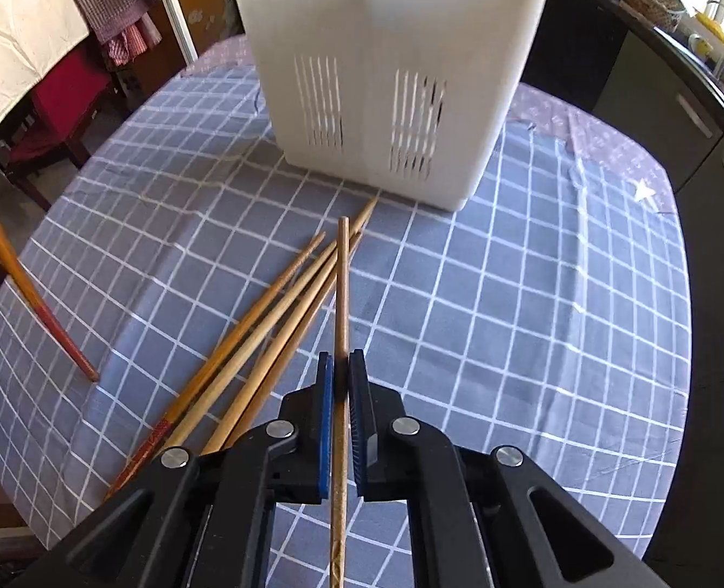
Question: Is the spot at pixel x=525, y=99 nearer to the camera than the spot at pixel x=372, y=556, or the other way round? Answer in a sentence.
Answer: The spot at pixel x=372, y=556 is closer to the camera.

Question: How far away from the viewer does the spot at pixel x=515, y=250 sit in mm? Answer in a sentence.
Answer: It's about 200 millimeters away.

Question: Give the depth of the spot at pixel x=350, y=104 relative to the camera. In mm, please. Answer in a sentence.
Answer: I'd say 154 millimeters.

